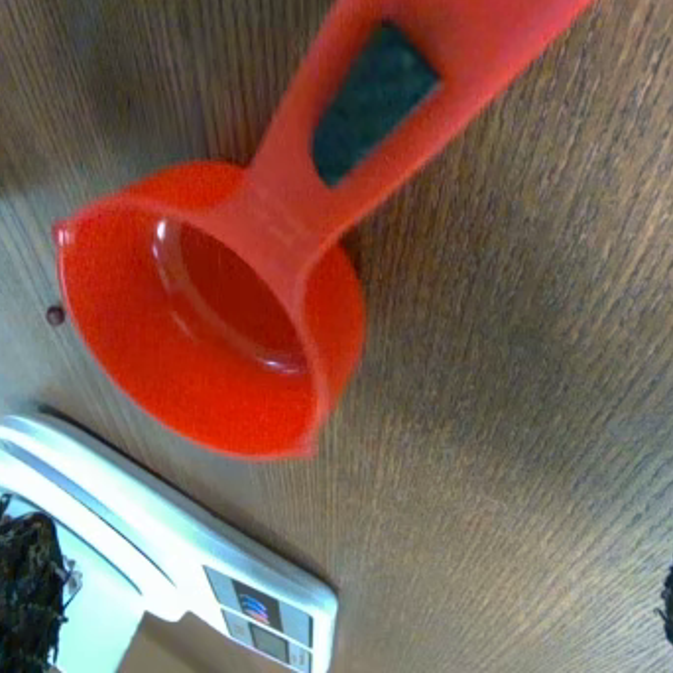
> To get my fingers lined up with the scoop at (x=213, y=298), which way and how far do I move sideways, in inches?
The lateral move that lines the hand up with the scoop at (x=213, y=298) is 1.4 in to the left.
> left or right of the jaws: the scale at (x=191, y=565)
The side of the gripper that the scale at (x=191, y=565) is on is the left.
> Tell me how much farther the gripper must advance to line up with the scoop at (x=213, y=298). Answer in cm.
Counting only the direction the gripper points, the scoop at (x=213, y=298) is ahead of the jaw tips by 5.7 cm.
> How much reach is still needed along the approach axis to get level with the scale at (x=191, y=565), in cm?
Projected onto the approach axis, the distance from the fingertips to the scale at (x=191, y=565) comes to 15.3 cm.
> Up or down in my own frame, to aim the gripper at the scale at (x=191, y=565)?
To aim directly at the scale at (x=191, y=565), the end effector must shift, in its own frame, down.
